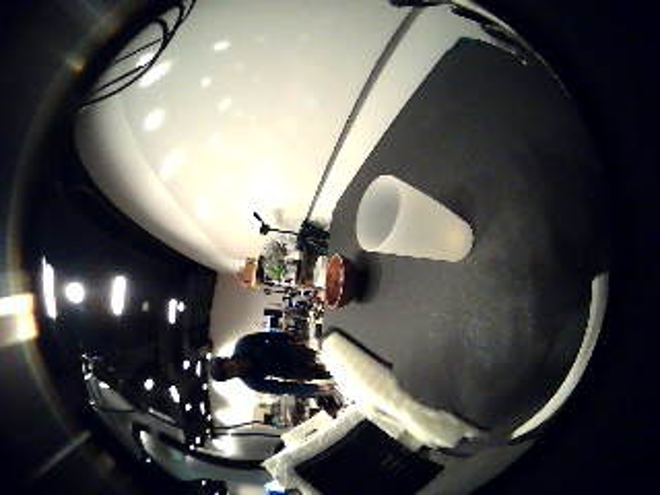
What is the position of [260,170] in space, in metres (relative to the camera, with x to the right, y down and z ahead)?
(-0.398, -0.422, 0.818)

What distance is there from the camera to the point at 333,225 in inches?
40.89

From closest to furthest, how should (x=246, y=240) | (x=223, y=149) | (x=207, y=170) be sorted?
(x=223, y=149) → (x=207, y=170) → (x=246, y=240)

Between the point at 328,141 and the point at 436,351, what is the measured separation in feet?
2.618

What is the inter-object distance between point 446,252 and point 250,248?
2.333 metres

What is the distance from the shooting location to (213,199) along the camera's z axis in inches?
42.58

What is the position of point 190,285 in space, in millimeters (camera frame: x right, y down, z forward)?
(-4356, 1327, 3821)

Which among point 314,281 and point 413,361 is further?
point 314,281

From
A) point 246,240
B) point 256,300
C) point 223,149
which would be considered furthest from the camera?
point 256,300

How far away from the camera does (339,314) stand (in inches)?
25.88

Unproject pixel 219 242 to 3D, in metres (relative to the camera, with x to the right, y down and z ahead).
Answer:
(-1.607, -0.014, 2.015)

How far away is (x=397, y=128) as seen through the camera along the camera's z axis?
0.458 meters

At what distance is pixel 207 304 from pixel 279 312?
2819 mm

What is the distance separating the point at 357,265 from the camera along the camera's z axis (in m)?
0.595

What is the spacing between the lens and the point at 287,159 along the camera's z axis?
74.6 cm

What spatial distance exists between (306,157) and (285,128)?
0.590 ft

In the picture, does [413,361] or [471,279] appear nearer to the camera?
[471,279]

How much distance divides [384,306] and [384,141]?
60.0 cm

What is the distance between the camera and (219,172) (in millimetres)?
821

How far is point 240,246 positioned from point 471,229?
7.952ft

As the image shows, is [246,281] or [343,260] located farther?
[246,281]

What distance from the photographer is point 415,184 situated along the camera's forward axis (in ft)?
1.166

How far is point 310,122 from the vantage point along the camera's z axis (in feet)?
1.804
